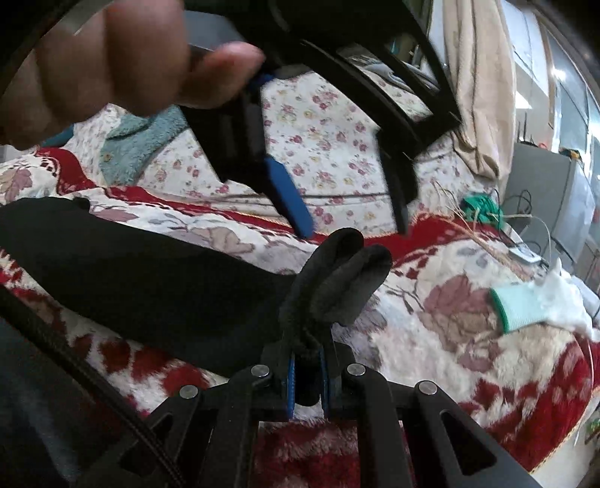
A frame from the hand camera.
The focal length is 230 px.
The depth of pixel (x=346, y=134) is 53 cm.
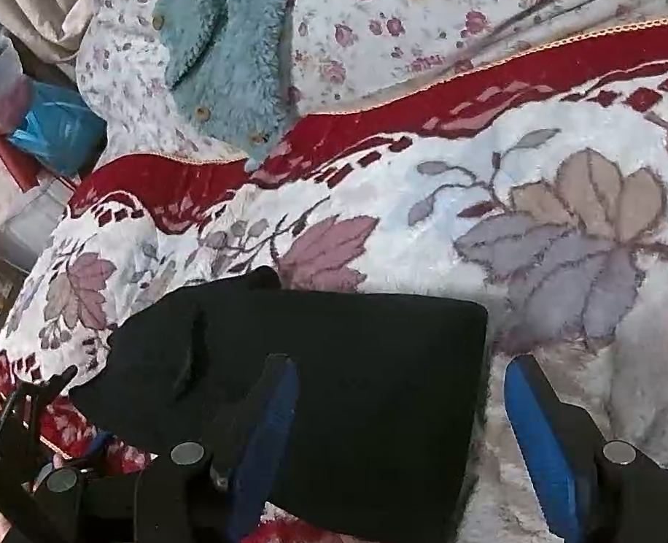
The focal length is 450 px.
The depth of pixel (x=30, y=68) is 91 cm.
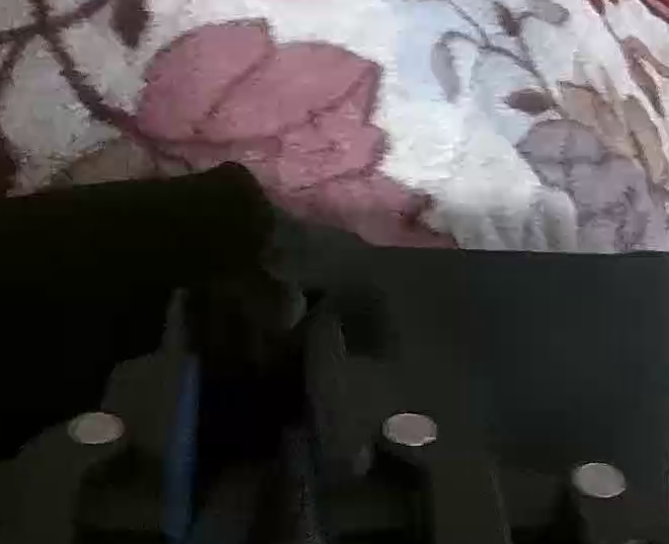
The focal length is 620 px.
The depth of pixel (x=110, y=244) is 13 cm.
